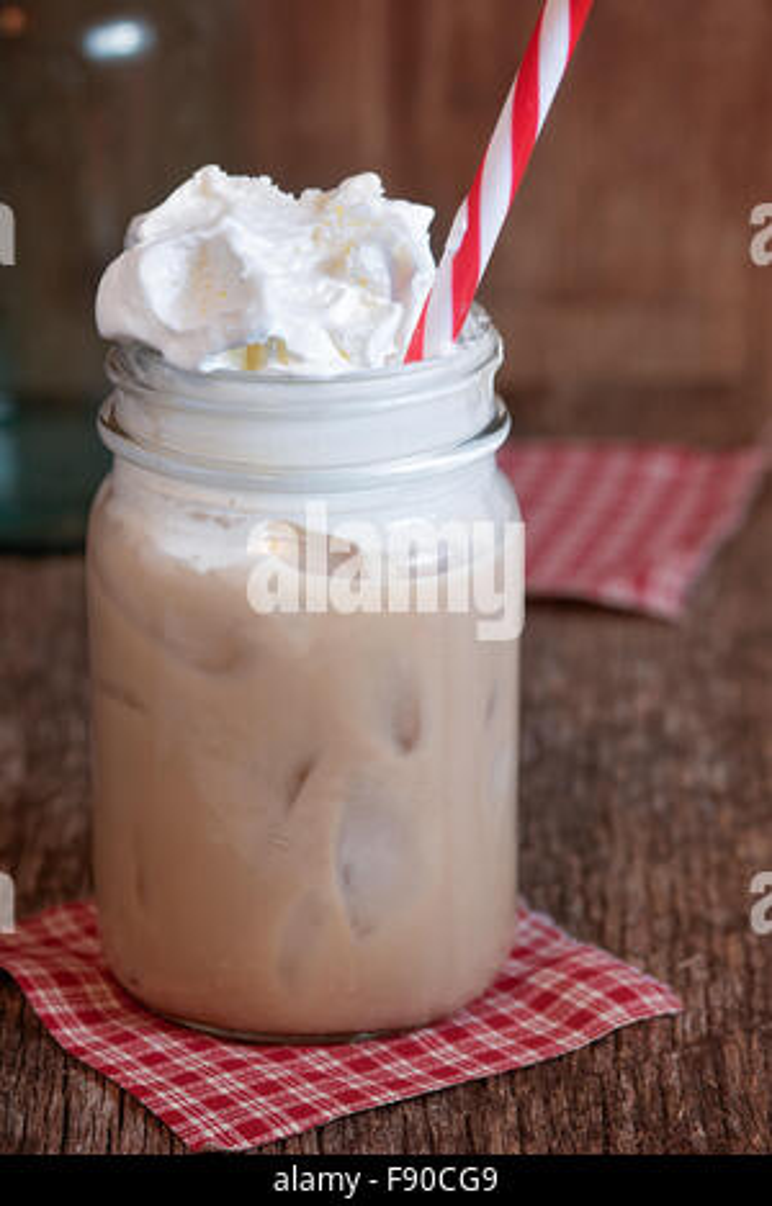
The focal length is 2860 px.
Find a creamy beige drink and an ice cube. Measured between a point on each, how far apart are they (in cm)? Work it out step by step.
Creamy beige drink: pixel (297, 716), depth ≈ 55.3 cm
Ice cube: pixel (374, 860), depth ≈ 56.6 cm
Offset in the image plane ≈ 3.3 cm
Depth offset = 56.6 - 55.3 = 1.3 cm
Straight-line distance = √(offset in the image plane² + depth offset²) = √(3.3² + 1.3²) = 3.5 cm
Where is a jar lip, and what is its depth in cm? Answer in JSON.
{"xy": [297, 387], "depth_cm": 53.2}
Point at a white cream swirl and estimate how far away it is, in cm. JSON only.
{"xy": [271, 276], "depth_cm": 53.1}
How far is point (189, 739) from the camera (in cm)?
56.1
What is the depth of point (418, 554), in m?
0.55
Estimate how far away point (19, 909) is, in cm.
63.8
